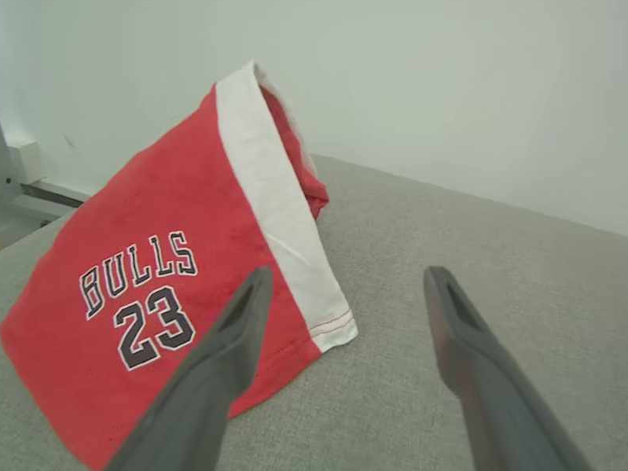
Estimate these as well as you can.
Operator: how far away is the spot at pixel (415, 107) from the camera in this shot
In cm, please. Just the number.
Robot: 58.9
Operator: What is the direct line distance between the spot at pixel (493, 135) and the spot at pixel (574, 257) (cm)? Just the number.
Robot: 29.5
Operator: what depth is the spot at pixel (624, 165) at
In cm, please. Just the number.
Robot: 52.0
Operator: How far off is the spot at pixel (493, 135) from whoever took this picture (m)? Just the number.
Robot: 0.566
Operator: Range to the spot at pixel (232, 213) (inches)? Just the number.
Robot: 7.8
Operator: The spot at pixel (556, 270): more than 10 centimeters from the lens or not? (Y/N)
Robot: Y
